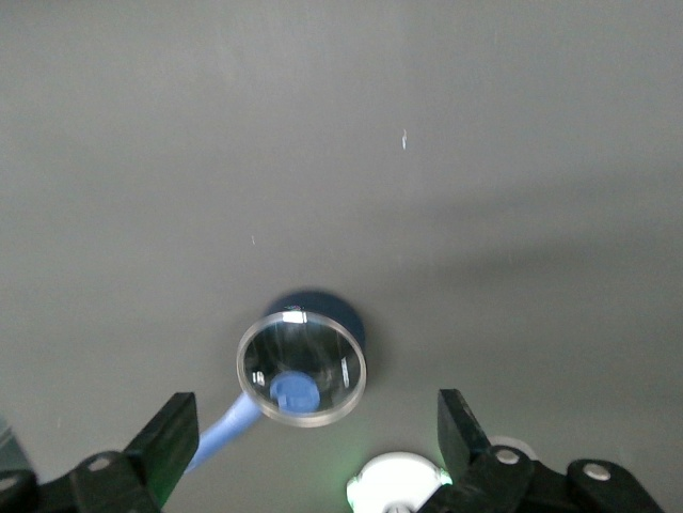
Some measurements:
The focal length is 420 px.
Camera-to-spot located at [302, 362] range? Give it in centimeters. Return JSON.
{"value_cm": 53.6}
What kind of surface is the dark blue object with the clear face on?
A plain grey surface
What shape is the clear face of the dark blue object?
It is round.
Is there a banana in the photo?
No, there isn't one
